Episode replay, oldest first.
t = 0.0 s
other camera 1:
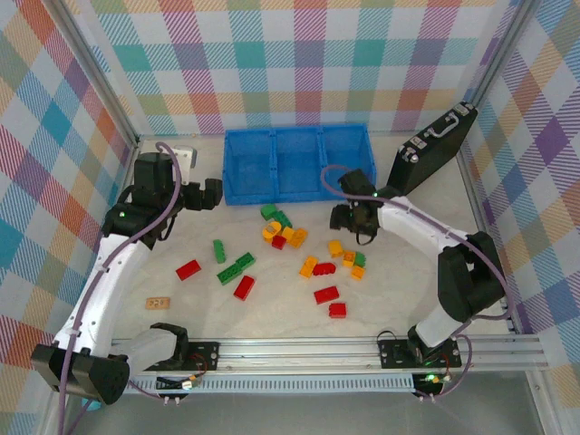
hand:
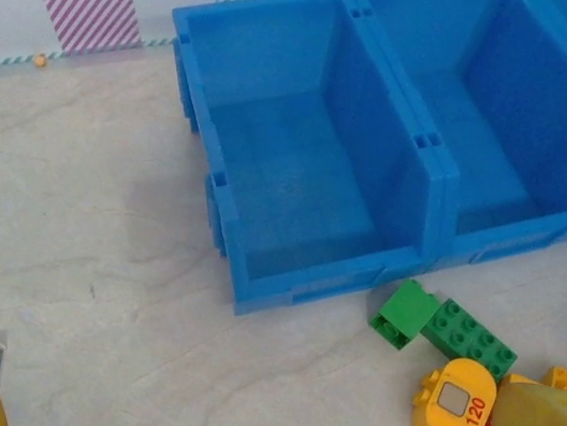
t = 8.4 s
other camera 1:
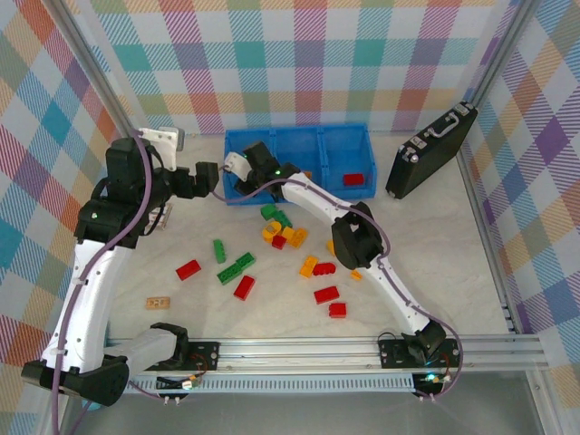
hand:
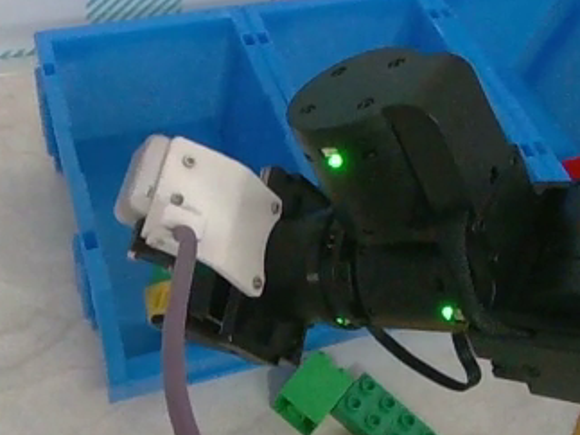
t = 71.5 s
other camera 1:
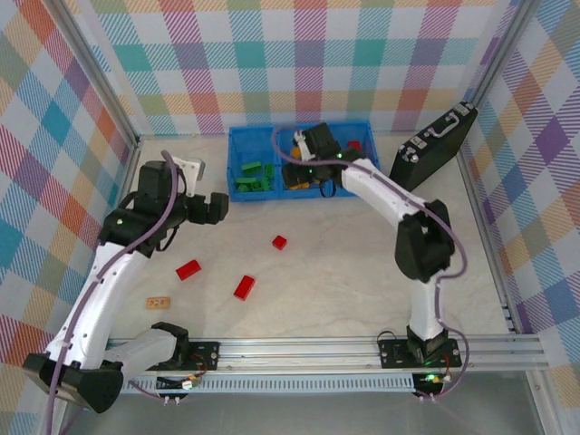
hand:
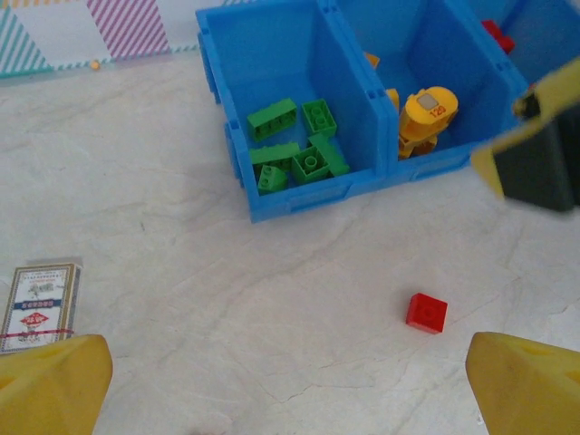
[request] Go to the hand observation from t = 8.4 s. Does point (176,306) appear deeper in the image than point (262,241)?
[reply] No.
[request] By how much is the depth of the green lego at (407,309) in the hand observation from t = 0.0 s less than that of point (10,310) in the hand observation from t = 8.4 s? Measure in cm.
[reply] 10.0 centimetres.
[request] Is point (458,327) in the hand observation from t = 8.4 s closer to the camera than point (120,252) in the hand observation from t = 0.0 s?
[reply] Yes.
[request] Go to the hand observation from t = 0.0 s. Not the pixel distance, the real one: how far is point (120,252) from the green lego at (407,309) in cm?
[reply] 23.6 centimetres.
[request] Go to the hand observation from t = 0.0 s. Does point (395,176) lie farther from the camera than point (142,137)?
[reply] No.
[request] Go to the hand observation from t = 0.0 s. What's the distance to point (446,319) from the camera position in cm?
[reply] 37.8 centimetres.
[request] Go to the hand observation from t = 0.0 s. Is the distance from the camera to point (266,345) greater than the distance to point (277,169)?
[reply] No.
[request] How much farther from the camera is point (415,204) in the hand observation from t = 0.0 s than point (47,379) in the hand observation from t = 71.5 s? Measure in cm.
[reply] 29.1 centimetres.
